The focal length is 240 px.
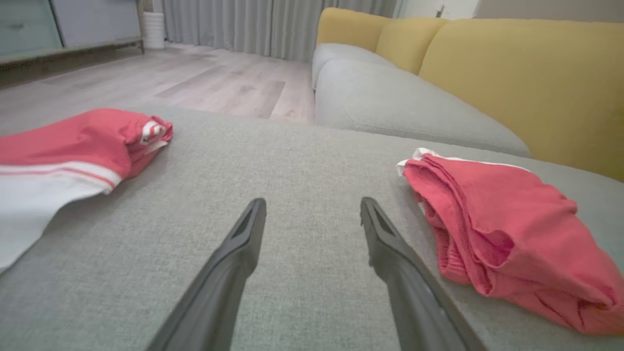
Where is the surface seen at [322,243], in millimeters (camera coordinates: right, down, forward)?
(8, 44, 184)

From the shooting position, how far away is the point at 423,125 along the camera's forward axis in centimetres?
59.7

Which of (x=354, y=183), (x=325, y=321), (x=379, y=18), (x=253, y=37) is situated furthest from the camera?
(x=253, y=37)

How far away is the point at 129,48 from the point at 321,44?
2045 millimetres

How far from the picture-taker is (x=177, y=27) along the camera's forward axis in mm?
3060

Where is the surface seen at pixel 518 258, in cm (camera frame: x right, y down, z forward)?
(12.2, 4.2, 13.6)

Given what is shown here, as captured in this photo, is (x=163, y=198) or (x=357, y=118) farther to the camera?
(x=357, y=118)

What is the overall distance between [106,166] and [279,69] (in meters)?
2.732

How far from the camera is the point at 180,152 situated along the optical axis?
26.3 cm

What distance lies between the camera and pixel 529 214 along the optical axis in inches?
7.33

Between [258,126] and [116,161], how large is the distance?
197 mm

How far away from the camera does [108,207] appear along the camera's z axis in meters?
0.185

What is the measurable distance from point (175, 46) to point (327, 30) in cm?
193.9

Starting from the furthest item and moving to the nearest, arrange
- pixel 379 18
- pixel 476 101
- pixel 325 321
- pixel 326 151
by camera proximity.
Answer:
pixel 379 18 > pixel 476 101 > pixel 326 151 > pixel 325 321

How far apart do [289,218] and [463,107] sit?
84.1 centimetres

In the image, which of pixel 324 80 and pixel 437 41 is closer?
pixel 324 80

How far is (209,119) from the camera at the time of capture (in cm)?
36.0

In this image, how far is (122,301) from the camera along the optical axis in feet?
0.441

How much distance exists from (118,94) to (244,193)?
165.5 centimetres

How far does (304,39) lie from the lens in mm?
3182

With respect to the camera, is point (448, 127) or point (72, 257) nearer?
point (72, 257)

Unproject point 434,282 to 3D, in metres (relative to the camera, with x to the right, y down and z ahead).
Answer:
(0.034, 0.027, 0.066)

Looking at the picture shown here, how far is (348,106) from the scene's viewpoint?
26.39 inches
